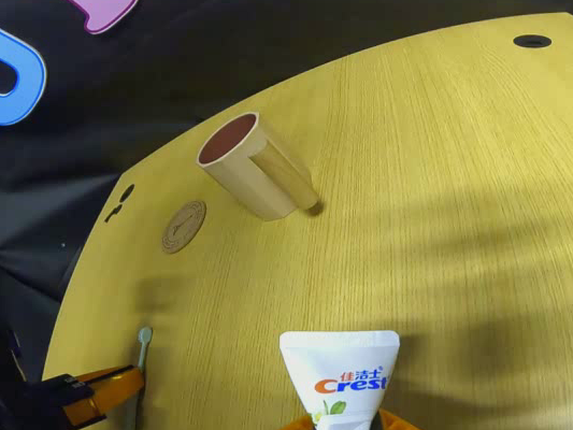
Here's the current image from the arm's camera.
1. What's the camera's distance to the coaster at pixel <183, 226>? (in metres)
0.489 metres from the camera.
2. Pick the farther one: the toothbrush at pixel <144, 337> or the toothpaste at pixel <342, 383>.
The farther one is the toothbrush.
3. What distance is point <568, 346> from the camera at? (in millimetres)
Around 136 millimetres.
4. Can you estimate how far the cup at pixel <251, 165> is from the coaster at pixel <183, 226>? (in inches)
Roughly 8.9 inches in a straight line.
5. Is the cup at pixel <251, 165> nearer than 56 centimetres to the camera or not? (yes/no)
Yes.
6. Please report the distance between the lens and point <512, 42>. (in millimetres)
Estimated at 340 millimetres.
